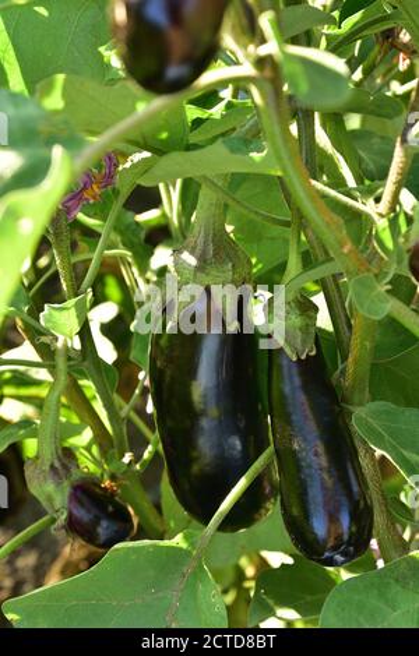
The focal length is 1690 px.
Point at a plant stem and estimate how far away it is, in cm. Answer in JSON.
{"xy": [101, 381], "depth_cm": 122.6}
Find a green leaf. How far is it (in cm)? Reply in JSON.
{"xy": [113, 109], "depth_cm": 92.3}
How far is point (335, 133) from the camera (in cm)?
122.6
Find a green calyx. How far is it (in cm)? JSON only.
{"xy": [211, 249], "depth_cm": 111.4}
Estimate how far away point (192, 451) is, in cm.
114.2
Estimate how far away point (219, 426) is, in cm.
112.7
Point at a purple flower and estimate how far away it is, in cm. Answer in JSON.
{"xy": [91, 186], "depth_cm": 123.8}
